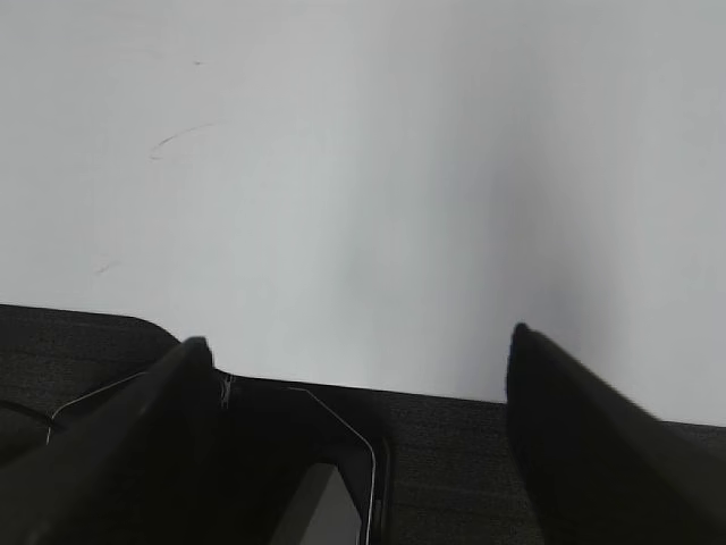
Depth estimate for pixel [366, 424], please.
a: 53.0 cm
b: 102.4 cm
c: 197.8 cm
b

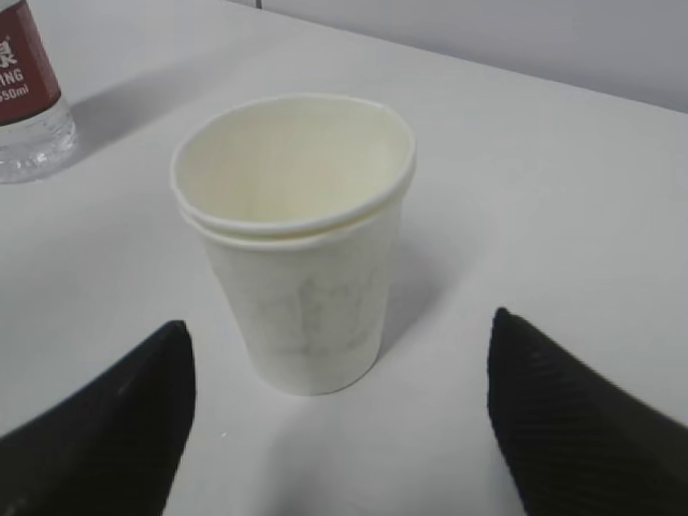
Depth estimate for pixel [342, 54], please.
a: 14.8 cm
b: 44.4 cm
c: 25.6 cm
b

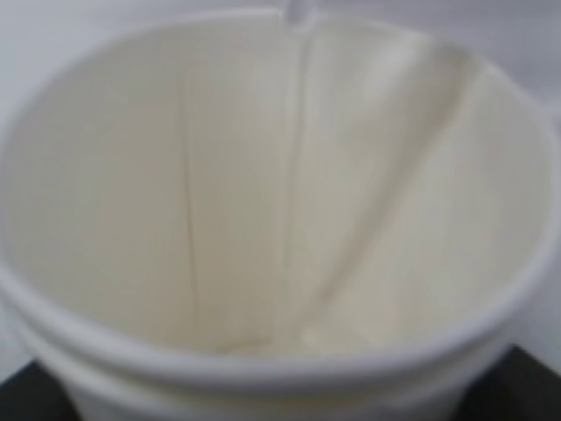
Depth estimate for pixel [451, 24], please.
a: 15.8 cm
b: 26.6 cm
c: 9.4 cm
b

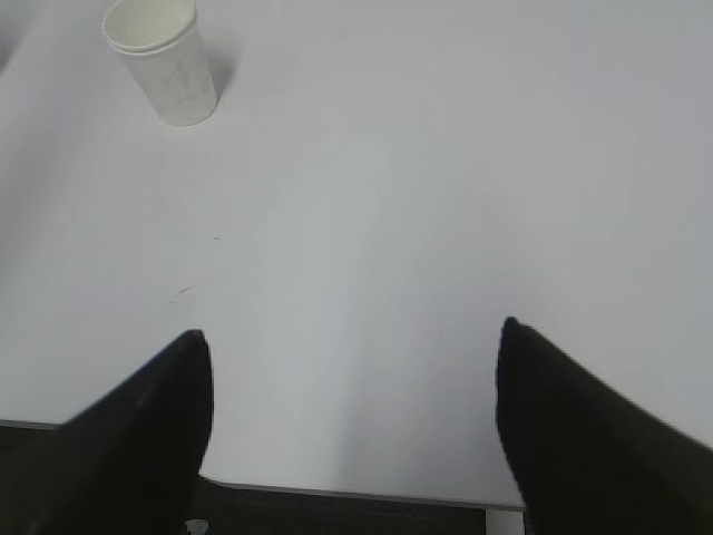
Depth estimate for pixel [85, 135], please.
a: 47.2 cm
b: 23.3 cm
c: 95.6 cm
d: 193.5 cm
a

